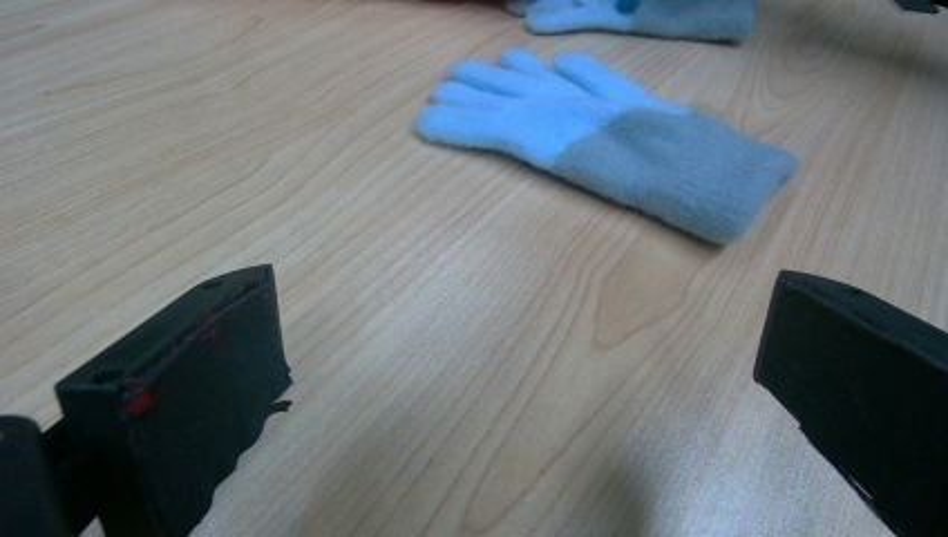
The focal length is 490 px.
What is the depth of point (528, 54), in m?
0.212
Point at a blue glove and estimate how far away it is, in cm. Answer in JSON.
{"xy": [602, 135], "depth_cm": 16.9}
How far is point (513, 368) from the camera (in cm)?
12.5
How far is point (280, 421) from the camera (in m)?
0.112
